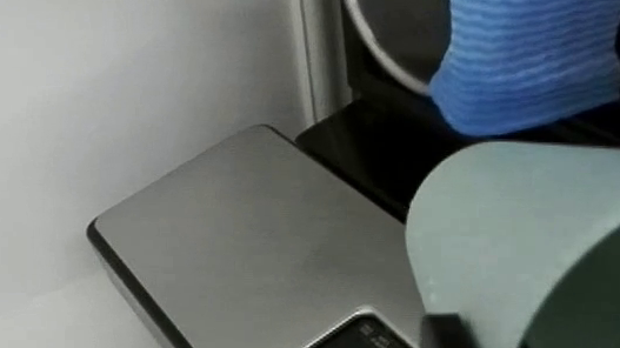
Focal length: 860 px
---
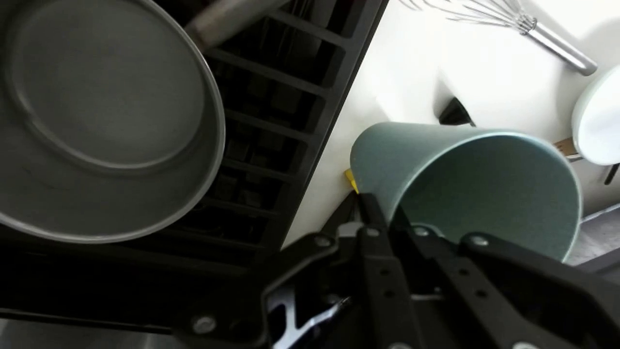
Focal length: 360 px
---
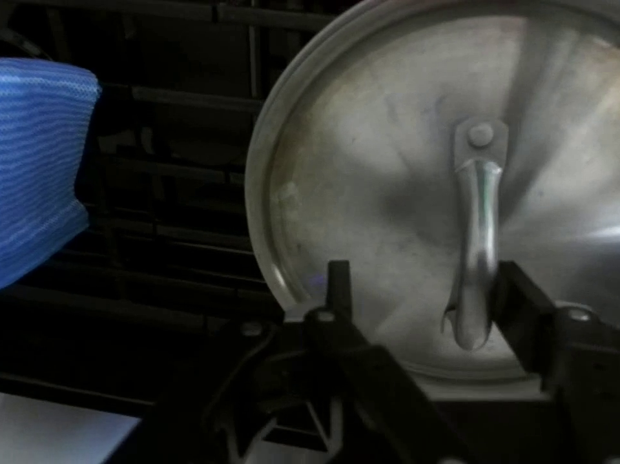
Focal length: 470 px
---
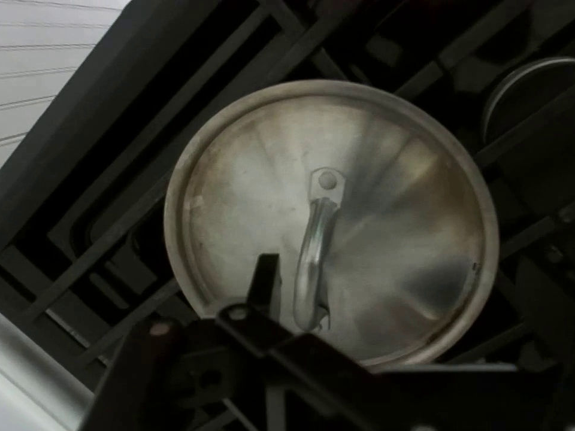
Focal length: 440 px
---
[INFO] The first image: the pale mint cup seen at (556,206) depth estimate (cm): 16.2
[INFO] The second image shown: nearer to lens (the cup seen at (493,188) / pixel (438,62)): cup seen at (493,188)
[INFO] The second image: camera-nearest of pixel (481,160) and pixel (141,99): pixel (481,160)
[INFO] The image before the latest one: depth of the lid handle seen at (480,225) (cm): 17.0
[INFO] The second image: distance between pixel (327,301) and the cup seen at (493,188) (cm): 12.3
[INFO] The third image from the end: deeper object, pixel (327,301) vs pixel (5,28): pixel (5,28)
